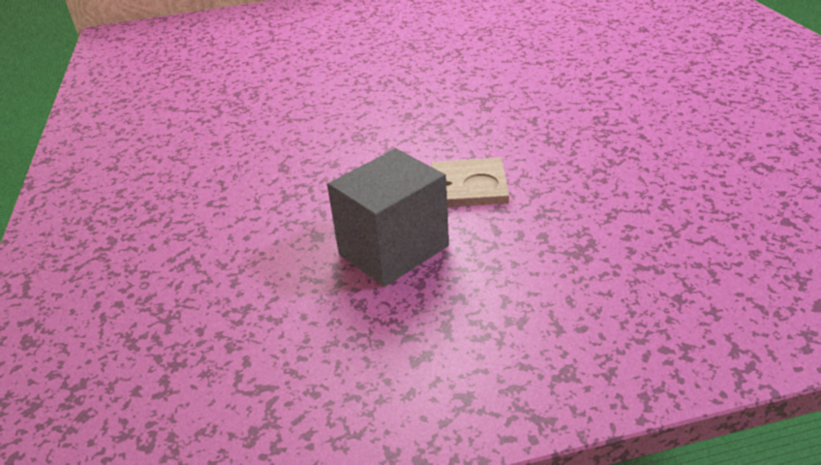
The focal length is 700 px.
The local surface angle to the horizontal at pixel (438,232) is 90°.
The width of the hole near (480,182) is 3.7 centimeters.
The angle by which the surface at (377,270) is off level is 90°.
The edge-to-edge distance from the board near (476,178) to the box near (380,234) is 3.3 centimeters.
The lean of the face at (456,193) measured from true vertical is 89°.
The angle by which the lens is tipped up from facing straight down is 52°.
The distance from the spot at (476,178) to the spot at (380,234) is 18.9 centimeters.
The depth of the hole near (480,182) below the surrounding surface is 0.4 centimeters.
